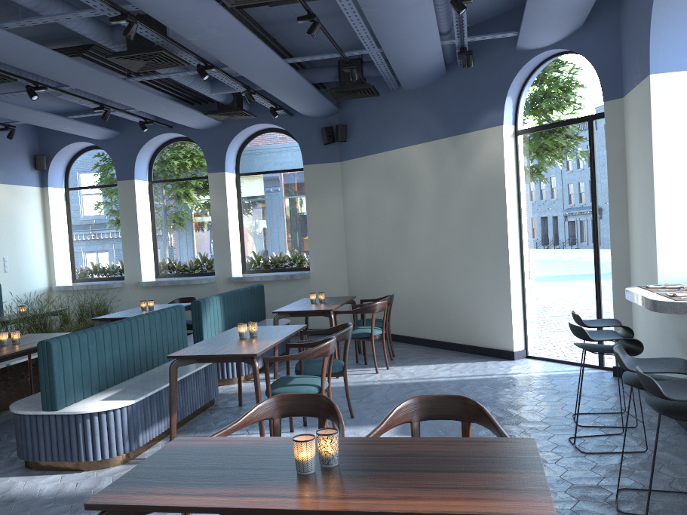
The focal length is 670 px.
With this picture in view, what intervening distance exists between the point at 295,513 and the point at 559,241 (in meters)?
5.97

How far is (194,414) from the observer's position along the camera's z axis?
235 inches

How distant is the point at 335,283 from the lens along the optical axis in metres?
10.5

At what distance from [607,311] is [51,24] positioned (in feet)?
21.1

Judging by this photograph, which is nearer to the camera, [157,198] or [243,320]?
[243,320]

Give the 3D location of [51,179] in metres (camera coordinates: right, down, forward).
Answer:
(-5.02, -1.35, 11.43)

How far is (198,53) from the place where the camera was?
8.25m

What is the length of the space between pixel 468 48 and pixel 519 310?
3131mm

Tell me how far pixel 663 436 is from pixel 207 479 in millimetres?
3717

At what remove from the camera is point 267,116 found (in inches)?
415

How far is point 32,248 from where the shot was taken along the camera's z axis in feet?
36.1

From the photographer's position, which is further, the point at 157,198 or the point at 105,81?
the point at 157,198

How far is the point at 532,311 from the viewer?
7.69 meters

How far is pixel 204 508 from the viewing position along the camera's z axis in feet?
6.64

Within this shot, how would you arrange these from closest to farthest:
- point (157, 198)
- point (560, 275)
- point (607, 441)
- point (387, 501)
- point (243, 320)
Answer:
point (387, 501) < point (607, 441) < point (560, 275) < point (243, 320) < point (157, 198)

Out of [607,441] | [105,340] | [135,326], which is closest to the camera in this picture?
[607,441]

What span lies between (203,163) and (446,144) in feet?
15.4

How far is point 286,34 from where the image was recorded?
773 cm

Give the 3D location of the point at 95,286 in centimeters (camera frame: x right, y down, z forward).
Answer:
(-408, 47, 1092)

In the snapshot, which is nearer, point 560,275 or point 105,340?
point 105,340

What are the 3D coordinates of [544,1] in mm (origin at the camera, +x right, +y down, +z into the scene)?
(1682, -2143, 5650)

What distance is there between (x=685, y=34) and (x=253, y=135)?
7141mm

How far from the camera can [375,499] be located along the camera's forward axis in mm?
2010
